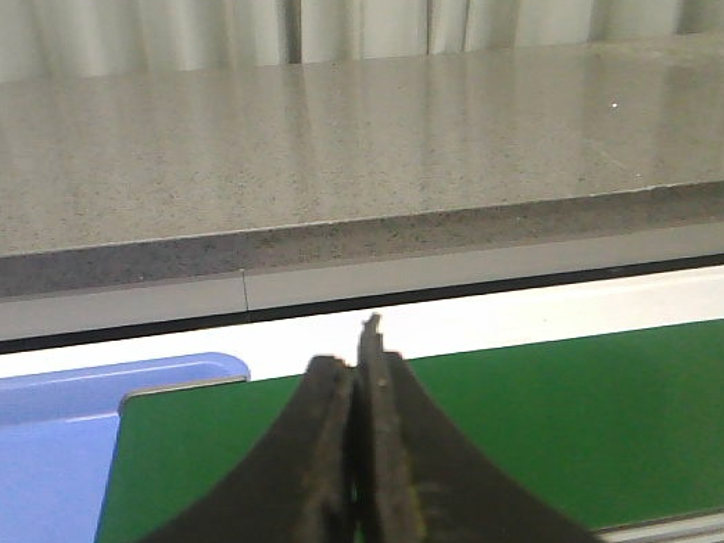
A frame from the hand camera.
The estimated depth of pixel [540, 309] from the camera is 623 millimeters.
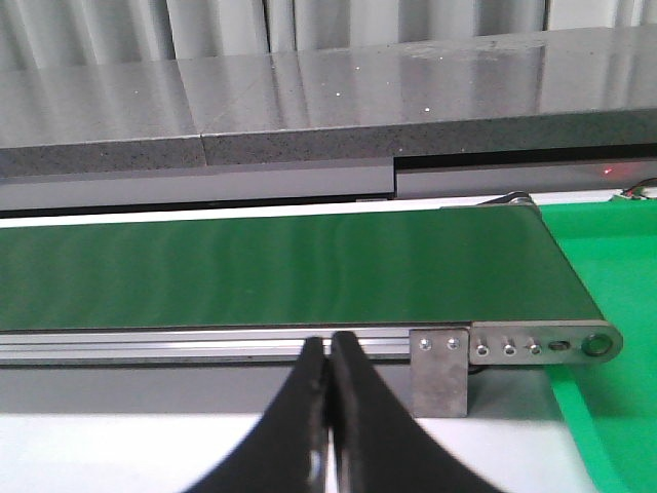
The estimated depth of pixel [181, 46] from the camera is 1189 millimeters.
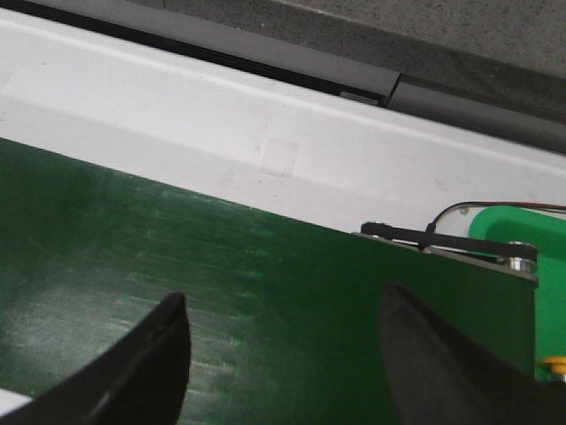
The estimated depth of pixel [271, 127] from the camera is 408 millimeters.
